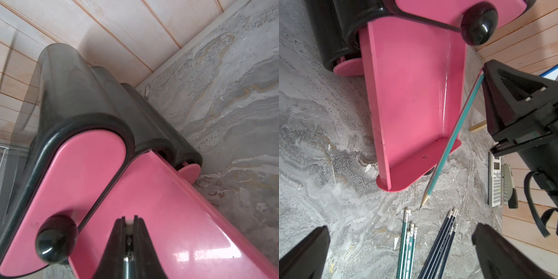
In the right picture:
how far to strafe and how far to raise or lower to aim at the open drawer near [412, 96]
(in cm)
right 1.4 cm, then up 4.3 cm

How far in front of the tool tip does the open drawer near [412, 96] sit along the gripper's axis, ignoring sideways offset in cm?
16.0 cm

